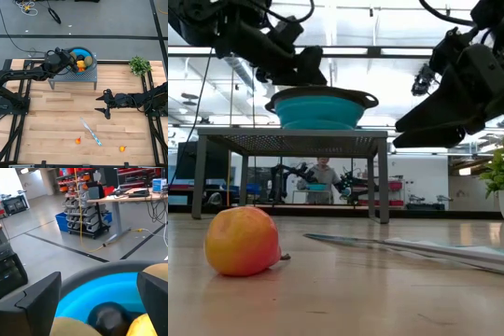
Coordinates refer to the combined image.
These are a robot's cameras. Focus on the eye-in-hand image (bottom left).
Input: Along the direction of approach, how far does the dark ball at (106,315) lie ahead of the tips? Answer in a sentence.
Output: Ignoring sideways offset, the dark ball at (106,315) is ahead of the fingertips along the tool axis by 0.043m.
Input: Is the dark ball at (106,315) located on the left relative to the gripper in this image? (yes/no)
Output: No.
